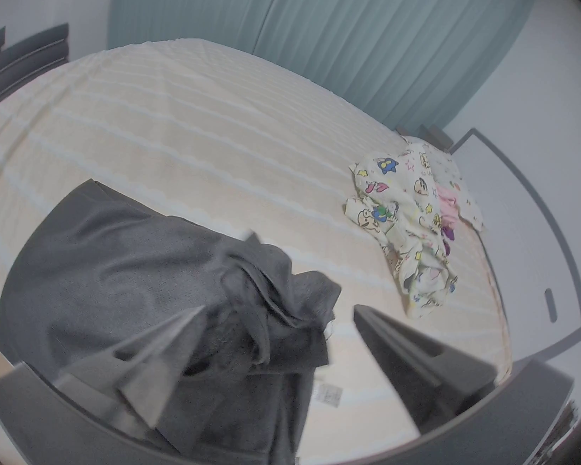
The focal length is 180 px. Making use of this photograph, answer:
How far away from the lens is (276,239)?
222 mm

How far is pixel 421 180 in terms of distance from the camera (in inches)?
13.29

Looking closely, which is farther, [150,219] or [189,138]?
[189,138]

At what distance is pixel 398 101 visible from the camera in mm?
1158

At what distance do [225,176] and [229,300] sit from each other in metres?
0.165

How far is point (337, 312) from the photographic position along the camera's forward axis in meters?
0.210

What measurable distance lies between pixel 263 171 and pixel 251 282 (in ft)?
0.591

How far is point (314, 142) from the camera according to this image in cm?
40.4

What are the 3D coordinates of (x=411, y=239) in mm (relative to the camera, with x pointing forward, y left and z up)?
(268, -195, -14)

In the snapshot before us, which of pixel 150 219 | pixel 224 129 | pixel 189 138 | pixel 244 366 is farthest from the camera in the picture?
pixel 224 129

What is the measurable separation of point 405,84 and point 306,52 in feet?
2.629

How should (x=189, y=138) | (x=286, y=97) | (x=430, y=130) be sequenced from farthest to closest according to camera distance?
(x=430, y=130), (x=286, y=97), (x=189, y=138)

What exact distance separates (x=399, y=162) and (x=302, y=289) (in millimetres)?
335

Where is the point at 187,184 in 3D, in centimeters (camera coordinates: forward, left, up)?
(20.1, 12.7, 5.8)

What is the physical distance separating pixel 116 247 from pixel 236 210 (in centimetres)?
13.6

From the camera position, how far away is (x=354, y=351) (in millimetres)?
193

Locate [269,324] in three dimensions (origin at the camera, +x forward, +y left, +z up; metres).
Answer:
(0.146, 0.017, -0.077)

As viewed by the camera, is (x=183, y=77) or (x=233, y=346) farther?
(x=183, y=77)

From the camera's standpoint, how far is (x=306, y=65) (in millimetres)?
1034

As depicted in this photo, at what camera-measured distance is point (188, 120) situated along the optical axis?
0.257 meters

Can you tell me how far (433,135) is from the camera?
119.3cm

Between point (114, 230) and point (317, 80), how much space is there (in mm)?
1559

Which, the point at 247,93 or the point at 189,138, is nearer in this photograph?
the point at 189,138
